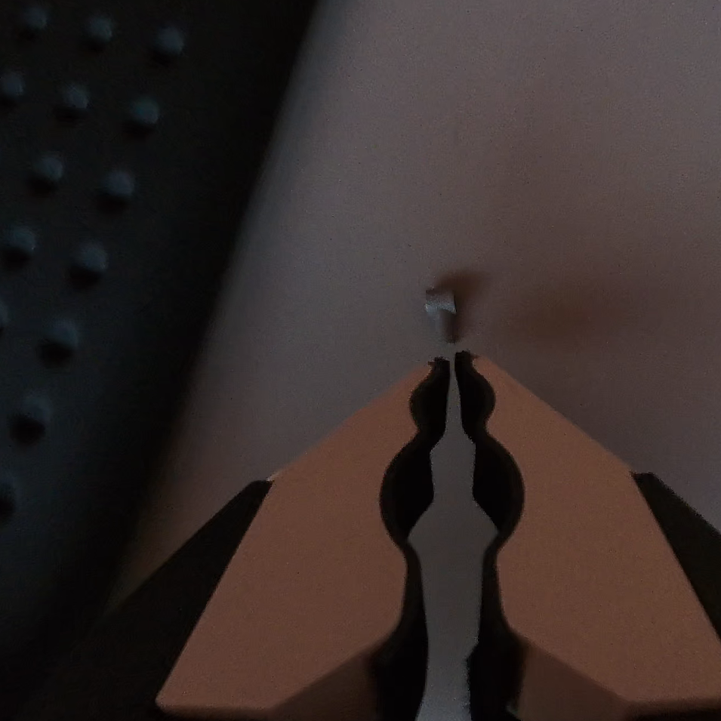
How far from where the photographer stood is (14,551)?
17.2cm

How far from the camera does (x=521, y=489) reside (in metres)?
0.089

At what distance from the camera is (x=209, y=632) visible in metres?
0.073

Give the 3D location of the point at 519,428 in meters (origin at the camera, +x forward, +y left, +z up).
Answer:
(0.102, -0.029, -0.013)

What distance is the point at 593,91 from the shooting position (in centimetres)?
17.1

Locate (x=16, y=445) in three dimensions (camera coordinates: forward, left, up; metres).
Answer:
(0.178, 0.088, -0.025)

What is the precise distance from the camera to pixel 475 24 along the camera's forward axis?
0.610 ft

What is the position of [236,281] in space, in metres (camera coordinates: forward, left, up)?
(0.192, 0.033, 0.022)

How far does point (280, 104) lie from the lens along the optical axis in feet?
0.649

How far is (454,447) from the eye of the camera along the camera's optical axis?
0.163m

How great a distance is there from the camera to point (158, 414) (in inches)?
7.12

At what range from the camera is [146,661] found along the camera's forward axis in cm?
7.0
